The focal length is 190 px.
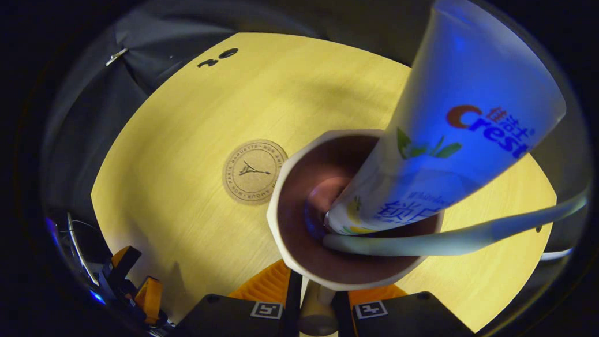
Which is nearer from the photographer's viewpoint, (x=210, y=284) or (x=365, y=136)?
(x=365, y=136)

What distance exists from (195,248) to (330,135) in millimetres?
246

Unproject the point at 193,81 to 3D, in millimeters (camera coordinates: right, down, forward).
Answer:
(-267, -243, 355)

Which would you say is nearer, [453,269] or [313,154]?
[313,154]

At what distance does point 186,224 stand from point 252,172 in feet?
0.443

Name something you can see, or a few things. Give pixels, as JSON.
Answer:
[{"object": "toothbrush", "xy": [463, 236]}, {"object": "toothpaste", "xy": [452, 133]}]

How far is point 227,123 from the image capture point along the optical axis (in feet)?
0.894

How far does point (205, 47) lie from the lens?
0.467 meters

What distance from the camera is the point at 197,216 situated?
0.222 meters

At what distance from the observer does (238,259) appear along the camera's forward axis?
193 mm

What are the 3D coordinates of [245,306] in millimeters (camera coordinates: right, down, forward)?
(-28, 75, 63)

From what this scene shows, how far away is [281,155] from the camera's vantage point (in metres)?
0.235

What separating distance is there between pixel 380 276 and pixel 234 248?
0.605 feet

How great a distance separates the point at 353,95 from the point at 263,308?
0.299 m

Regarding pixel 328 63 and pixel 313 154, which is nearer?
pixel 313 154

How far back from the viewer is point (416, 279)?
148 millimetres

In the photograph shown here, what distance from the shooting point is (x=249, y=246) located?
19.8 cm

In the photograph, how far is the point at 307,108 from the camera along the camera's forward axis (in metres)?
0.259
